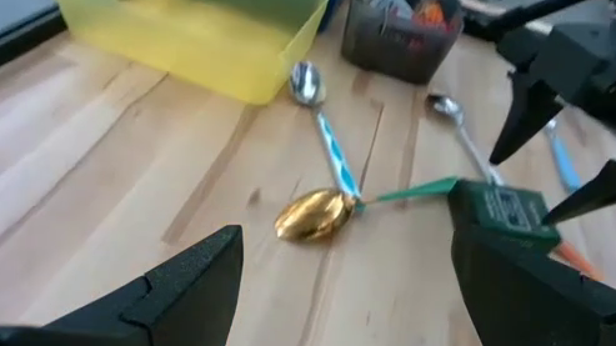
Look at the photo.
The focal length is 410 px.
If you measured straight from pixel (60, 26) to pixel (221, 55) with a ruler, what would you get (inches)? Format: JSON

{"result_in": 7.7}

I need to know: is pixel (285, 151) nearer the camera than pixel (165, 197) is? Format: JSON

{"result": false}

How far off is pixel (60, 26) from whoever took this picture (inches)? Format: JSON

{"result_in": 17.1}

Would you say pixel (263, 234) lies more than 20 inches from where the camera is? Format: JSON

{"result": false}

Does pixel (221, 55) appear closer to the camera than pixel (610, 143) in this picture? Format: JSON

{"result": true}

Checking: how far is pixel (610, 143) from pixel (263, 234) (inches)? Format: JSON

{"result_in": 19.1}

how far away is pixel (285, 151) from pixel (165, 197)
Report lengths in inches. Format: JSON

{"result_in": 4.6}

